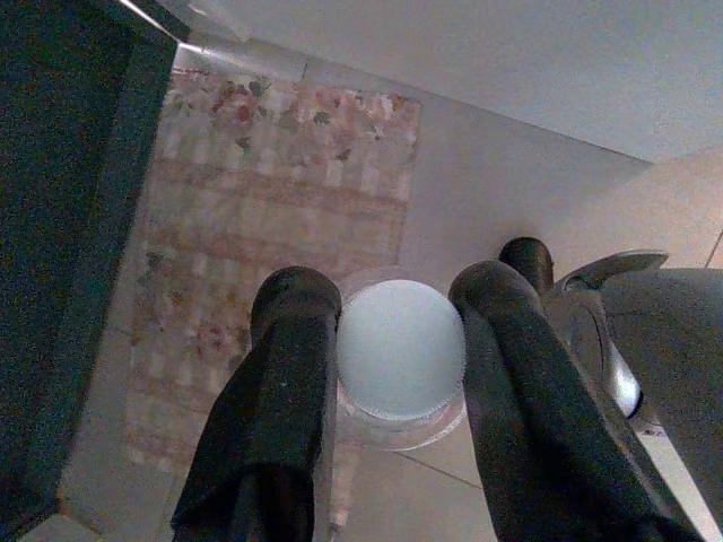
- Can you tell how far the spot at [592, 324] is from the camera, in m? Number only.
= 0.298
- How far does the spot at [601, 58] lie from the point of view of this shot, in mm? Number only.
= 386
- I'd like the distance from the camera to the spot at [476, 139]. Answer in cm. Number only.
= 62.2
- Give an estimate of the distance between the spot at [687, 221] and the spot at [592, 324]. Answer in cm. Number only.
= 40.2
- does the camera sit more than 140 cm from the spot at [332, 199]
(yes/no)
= No
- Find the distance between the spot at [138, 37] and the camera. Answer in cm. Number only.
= 61.5
